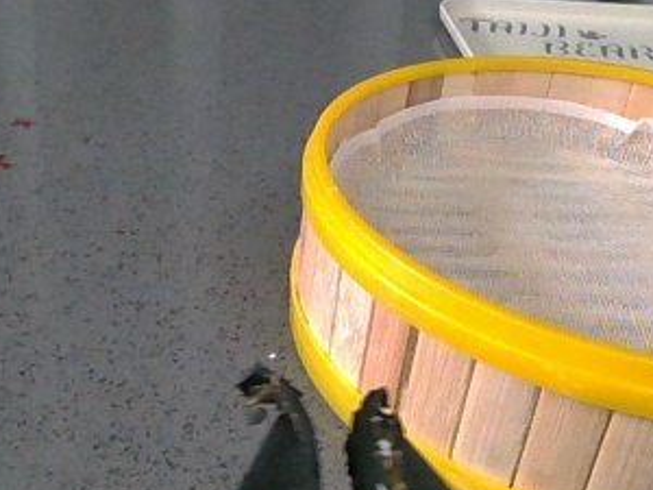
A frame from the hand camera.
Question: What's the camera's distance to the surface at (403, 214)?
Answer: approximately 337 mm

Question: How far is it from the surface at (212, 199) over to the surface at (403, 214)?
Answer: approximately 101 mm

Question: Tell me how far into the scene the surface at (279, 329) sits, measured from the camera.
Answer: approximately 315 mm

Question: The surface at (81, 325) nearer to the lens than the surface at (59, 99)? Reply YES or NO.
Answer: YES

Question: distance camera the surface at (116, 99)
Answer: approximately 489 mm

